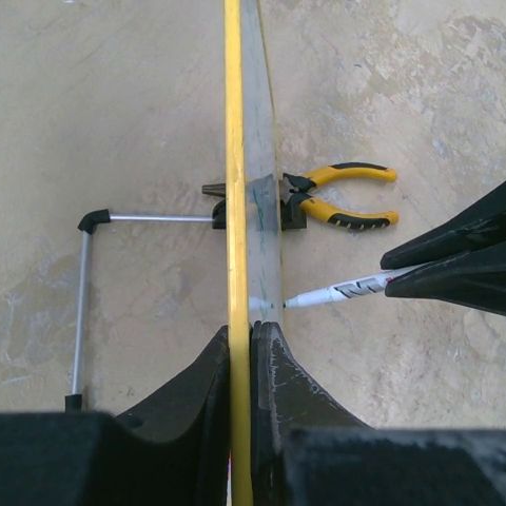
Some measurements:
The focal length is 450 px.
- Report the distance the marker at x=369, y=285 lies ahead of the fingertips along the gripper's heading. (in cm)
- 7.4 cm
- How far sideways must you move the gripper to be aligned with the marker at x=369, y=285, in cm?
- 6.0 cm right
